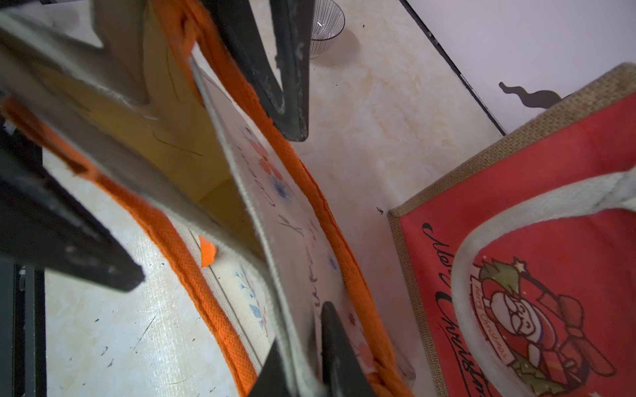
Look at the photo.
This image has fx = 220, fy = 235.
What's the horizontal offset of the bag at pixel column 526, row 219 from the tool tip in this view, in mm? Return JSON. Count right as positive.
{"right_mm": 134}
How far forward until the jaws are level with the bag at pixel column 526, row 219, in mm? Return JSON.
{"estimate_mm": 55}
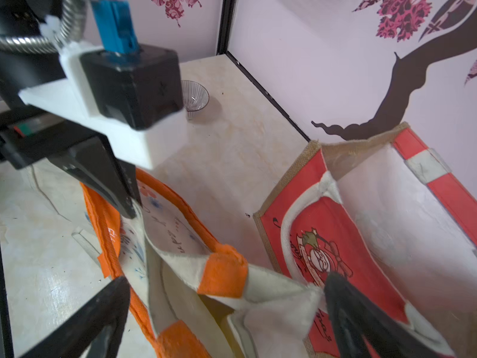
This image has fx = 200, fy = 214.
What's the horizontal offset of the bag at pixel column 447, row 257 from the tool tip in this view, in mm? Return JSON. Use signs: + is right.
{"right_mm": 302}
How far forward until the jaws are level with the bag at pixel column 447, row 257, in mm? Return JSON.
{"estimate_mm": 138}
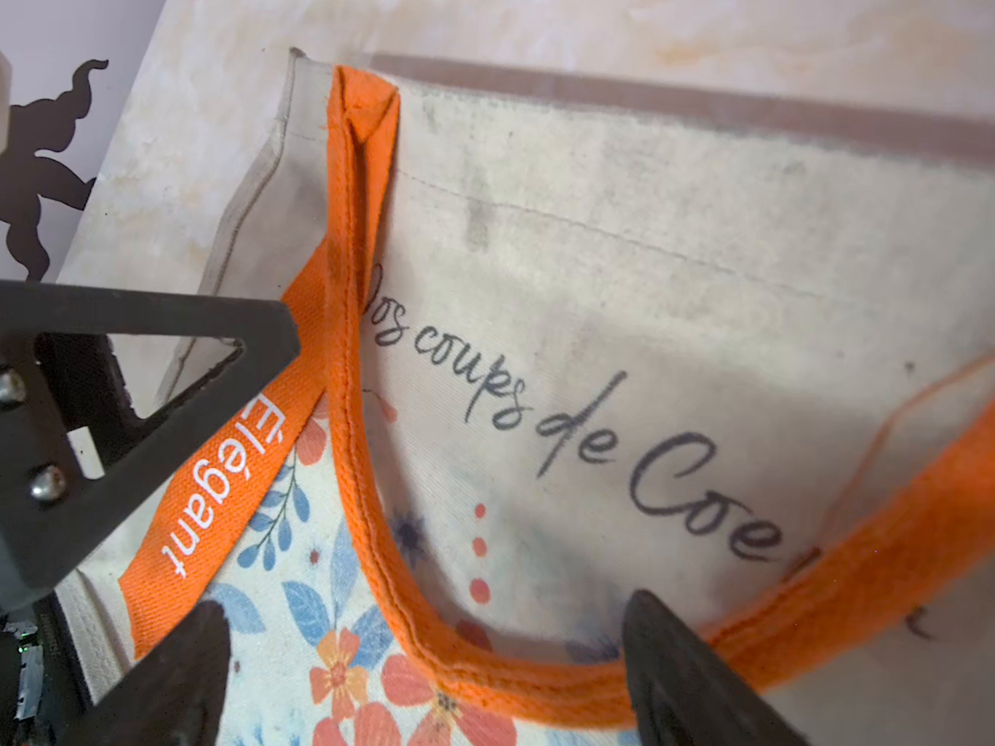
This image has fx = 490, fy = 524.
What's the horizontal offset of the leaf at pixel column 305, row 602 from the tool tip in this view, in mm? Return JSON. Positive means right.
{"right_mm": -44}
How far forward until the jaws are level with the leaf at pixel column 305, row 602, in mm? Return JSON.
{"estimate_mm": 55}
